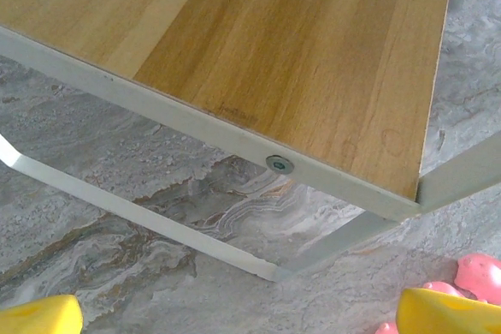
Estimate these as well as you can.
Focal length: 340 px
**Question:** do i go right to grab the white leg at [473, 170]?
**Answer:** Yes.

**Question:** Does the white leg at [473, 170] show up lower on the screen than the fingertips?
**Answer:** No.

